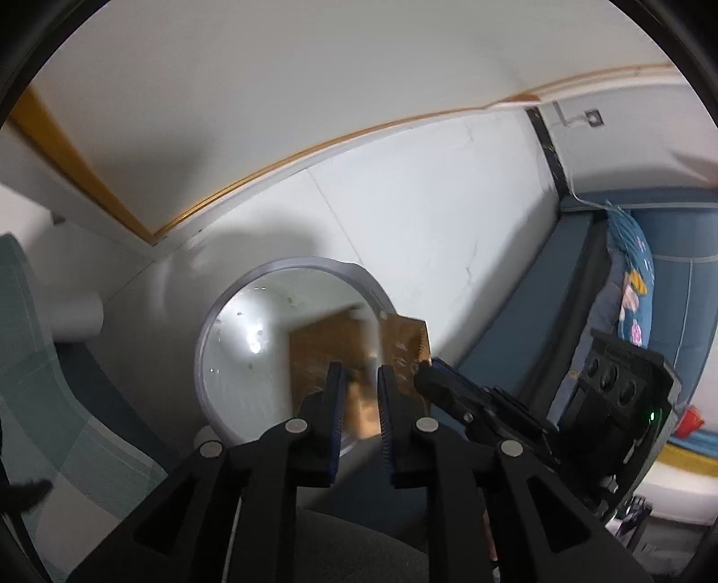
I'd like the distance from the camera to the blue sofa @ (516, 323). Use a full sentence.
The camera is separated from the blue sofa @ (516, 323) by 26 inches.
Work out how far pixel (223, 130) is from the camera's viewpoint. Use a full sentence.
Looking through the camera, pixel (223, 130) is about 5 inches away.
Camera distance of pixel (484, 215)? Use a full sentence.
From the lens, pixel (484, 215) is about 26 inches away.
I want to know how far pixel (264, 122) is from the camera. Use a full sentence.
Measured from the camera, pixel (264, 122) is 6 inches away.
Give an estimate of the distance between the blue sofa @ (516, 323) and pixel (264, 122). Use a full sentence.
The blue sofa @ (516, 323) and pixel (264, 122) sit about 28 inches from each other.
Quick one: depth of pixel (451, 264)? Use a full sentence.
The depth of pixel (451, 264) is 24 inches.
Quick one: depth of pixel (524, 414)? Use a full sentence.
The estimated depth of pixel (524, 414) from the camera is 5 inches.
